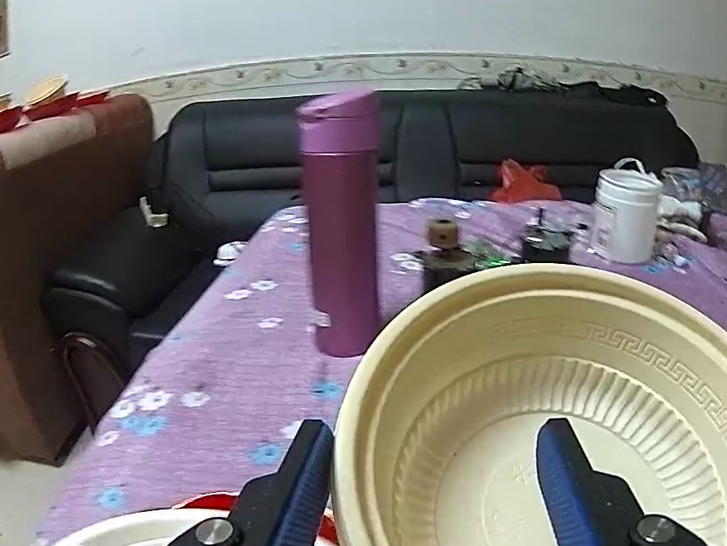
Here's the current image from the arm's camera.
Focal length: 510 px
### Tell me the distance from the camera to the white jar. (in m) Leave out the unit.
0.600

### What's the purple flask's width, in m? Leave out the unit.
0.055

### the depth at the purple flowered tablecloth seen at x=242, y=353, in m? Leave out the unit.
0.428

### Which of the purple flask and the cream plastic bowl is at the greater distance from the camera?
purple flask

